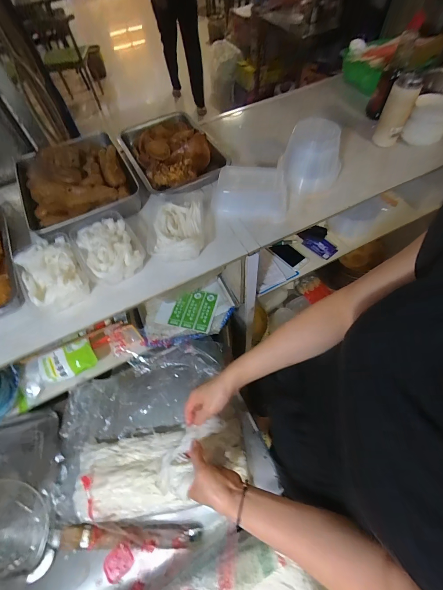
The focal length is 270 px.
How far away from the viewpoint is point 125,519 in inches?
21.12

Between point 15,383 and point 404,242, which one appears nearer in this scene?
point 15,383

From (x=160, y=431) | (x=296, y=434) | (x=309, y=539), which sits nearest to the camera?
(x=309, y=539)

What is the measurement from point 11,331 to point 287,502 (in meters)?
0.538

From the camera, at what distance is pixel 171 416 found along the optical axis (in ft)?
2.090

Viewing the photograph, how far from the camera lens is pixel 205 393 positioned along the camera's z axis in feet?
1.519

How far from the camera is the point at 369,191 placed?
2.005 ft

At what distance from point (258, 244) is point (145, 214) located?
0.275m

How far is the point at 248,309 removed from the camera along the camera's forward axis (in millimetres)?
777

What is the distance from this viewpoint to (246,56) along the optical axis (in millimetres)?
2061

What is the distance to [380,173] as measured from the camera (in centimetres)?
63.7

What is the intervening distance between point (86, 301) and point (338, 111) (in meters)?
0.865

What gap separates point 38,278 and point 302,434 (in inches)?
20.95

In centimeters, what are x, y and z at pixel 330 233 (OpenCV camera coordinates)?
(33.6, -19.1, 83.8)

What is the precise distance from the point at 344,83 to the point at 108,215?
2.510ft

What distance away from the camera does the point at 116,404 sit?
0.654 meters

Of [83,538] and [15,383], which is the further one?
[15,383]

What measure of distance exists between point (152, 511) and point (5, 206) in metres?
0.838

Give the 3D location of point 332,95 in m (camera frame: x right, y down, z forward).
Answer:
(0.323, -0.577, 0.786)

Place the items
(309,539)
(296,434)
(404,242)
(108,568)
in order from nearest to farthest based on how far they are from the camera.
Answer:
(309,539) → (296,434) → (108,568) → (404,242)

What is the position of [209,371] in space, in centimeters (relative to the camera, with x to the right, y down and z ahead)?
(-3.0, 19.0, 67.2)

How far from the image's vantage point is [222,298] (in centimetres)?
75.9

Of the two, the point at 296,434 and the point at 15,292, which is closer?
the point at 296,434
